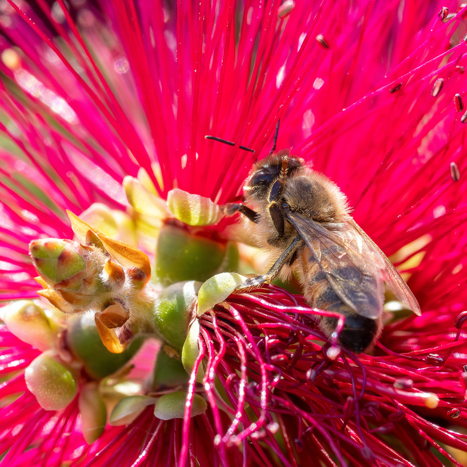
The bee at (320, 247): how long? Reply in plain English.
Somewhere around 1.2 centimetres.

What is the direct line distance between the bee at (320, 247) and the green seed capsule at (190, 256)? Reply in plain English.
~1.0 centimetres

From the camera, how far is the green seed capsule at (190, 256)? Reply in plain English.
5.7 centimetres or so.

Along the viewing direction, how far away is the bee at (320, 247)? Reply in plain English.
Maybe 5.0 centimetres.

